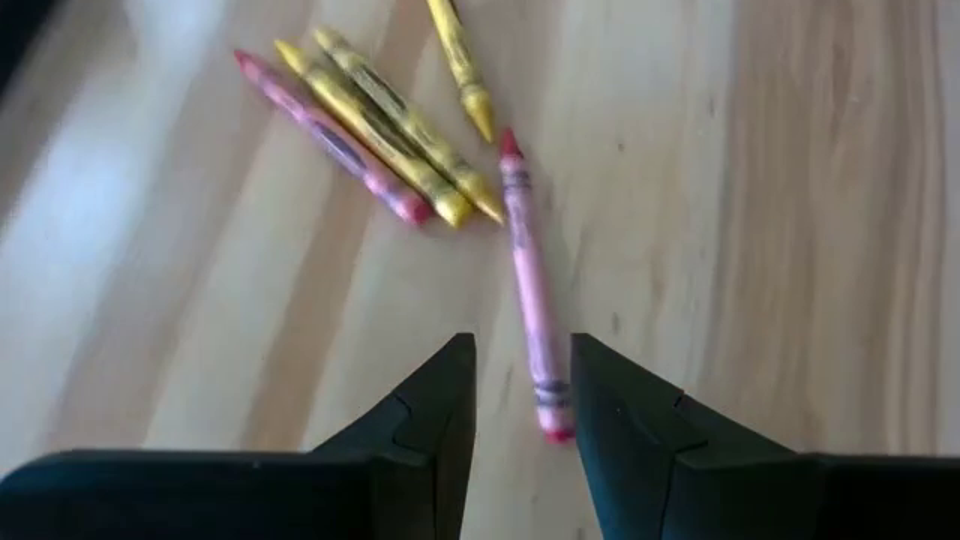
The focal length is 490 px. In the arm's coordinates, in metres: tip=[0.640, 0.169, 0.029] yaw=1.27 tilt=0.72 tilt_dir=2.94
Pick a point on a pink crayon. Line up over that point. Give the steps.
Pink crayon: pixel (548, 372)
Where the gripper would land: (528, 376)
Error right in the image ~ 0.005 m
Error up in the image ~ 0.001 m
Image right, in the arm's axes = (cos(yaw), sin(yaw)) = (cos(1.27), sin(1.27)) = (0.296, 0.955)
Image up, in the arm's axes = (-sin(yaw), cos(yaw)) = (-0.955, 0.296)
Move = error right * image right + error up * image up = 0.005 * (0.296, 0.955) + 0.001 * (-0.955, 0.296) = (0.001, 0.005) m
Target = tip + move = (0.640, 0.169) + (0.001, 0.005) = (0.641, 0.174) m
Distance to move = sqrt(0.001**2 + 0.005**2) = 0.005 m
Lined up already (within 0.02 m)? 0.005 < 0.02, so yes
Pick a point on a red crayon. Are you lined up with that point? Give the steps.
Red crayon: pixel (348, 150)
Where the gripper would land: (528, 376)
Error right in the image ~ -0.054 m
Error up in the image ~ 0.071 m
Image right, in the arm's axes = (cos(yaw), sin(yaw)) = (cos(1.27), sin(1.27)) = (0.296, 0.955)
Image up, in the arm's axes = (-sin(yaw), cos(yaw)) = (-0.955, 0.296)
Move = error right * image right + error up * image up = -0.054 * (0.296, 0.955) + 0.071 * (-0.955, 0.296) = (-0.084, -0.031) m
Target = tip + move = (0.640, 0.169) + (-0.084, -0.031) = (0.556, 0.138) m
Distance to move = sqrt((-0.084)**2 + (-0.031)**2) = 0.090 m
Lined up (within 0.02 m)? 0.090 >= 0.02, so no
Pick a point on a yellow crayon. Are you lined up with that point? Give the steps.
Yellow crayon: pixel (405, 117)
Where the gripper would land: (528, 376)
Error right in the image ~ -0.037 m
Error up in the image ~ 0.081 m
Image right, in the arm's axes = (cos(yaw), sin(yaw)) = (cos(1.27), sin(1.27)) = (0.296, 0.955)
Image up, in the arm's axes = (-sin(yaw), cos(yaw)) = (-0.955, 0.296)
Move = error right * image right + error up * image up = -0.037 * (0.296, 0.955) + 0.081 * (-0.955, 0.296) = (-0.088, -0.011) m
Target = tip + move = (0.640, 0.169) + (-0.088, -0.011) = (0.552, 0.158) m
Distance to move = sqrt((-0.088)**2 + (-0.011)**2) = 0.089 m
Lined up (within 0.02 m)? 0.089 >= 0.02, so no
